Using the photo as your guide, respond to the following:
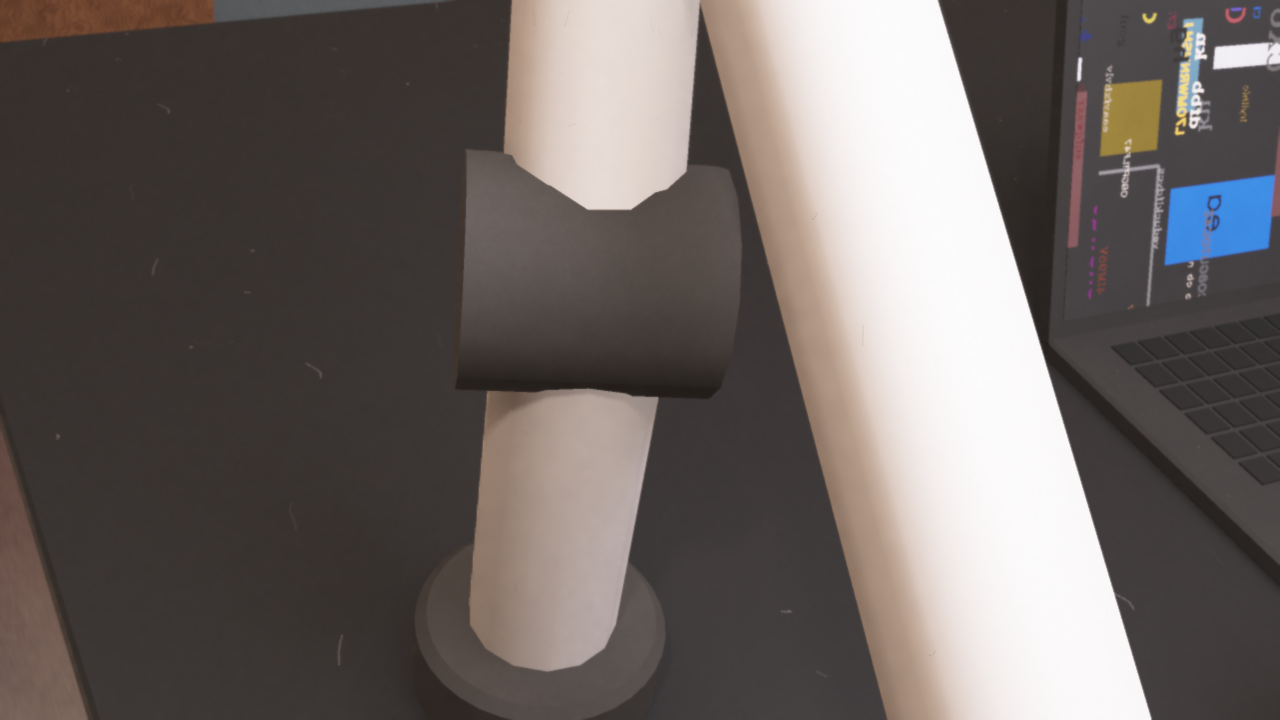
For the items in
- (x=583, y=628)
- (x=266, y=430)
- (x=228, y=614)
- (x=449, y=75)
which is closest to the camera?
(x=583, y=628)

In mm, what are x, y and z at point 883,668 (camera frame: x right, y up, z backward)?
(52, -66, -281)

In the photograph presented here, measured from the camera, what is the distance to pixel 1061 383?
27.43 inches

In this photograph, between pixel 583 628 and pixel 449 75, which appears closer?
pixel 583 628

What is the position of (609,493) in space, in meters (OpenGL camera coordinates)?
(-0.010, -0.042, -0.412)

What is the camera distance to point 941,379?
27.1 centimetres

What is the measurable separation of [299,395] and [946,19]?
0.690 m

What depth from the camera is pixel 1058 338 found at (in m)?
0.708

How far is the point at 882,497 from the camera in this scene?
27.4 centimetres

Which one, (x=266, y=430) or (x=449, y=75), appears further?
(x=449, y=75)

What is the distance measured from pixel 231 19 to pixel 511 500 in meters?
2.600

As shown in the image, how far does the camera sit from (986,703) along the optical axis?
0.261m

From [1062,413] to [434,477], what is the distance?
0.322 meters

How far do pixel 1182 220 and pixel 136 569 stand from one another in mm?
560

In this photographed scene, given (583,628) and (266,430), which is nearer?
(583,628)

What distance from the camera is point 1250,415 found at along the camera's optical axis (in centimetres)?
67.5

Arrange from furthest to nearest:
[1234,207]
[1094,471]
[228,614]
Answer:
[1234,207], [1094,471], [228,614]

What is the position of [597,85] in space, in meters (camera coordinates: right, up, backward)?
(-0.011, 0.073, -0.353)

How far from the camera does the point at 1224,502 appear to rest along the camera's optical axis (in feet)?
2.028

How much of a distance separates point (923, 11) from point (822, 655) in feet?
0.999

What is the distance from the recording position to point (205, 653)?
487 millimetres

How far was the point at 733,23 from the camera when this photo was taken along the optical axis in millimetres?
299
